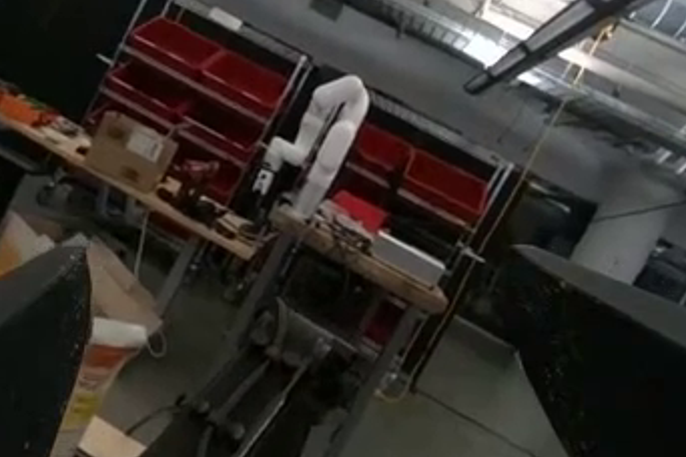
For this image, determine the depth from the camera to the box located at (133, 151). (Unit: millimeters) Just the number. 2914
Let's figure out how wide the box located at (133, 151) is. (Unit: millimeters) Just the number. 347
